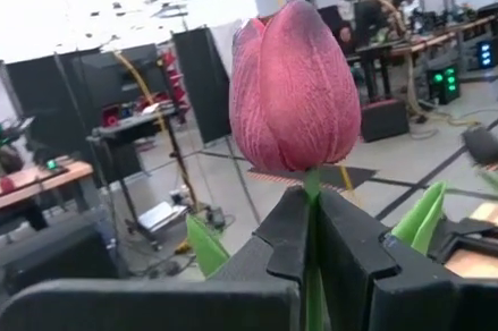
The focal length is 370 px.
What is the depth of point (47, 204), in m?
2.721
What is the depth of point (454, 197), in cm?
262.6
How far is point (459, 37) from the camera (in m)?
5.299
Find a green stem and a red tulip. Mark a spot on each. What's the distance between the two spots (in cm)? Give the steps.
Green stem: at (312, 185), depth ≈ 10.1 cm
Red tulip: at (294, 95), depth ≈ 9.7 cm
Offset in the image plane ≈ 2.5 cm
Depth offset = 10.1 - 9.7 = 0.4 cm
Straight-line distance = sqrt(offset in the image plane^2 + depth offset^2) = sqrt(2.5^2 + 0.4^2) = 2.5 cm
